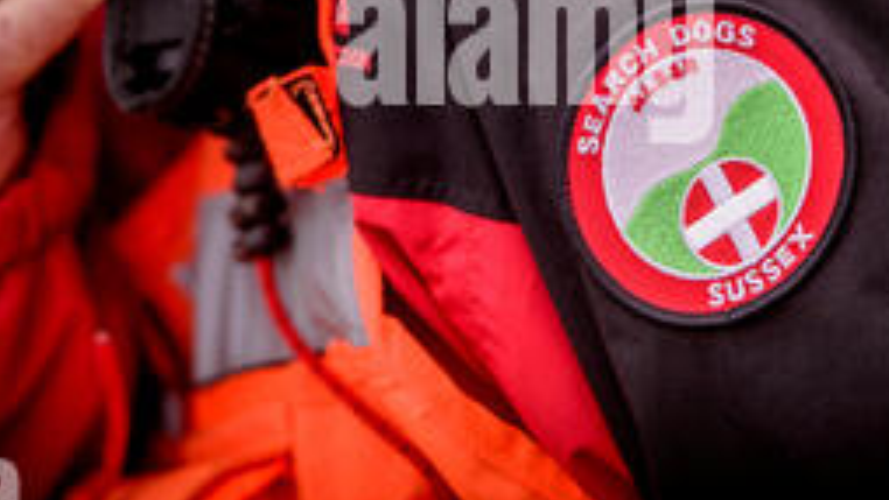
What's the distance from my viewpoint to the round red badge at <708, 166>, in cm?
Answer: 33.8 centimetres
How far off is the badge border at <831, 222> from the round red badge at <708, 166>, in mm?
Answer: 36 millimetres
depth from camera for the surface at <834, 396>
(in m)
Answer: 0.320 metres
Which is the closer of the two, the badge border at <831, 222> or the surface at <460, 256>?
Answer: the badge border at <831, 222>
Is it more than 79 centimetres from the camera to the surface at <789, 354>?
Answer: no
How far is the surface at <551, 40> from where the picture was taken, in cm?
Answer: 35.3 centimetres
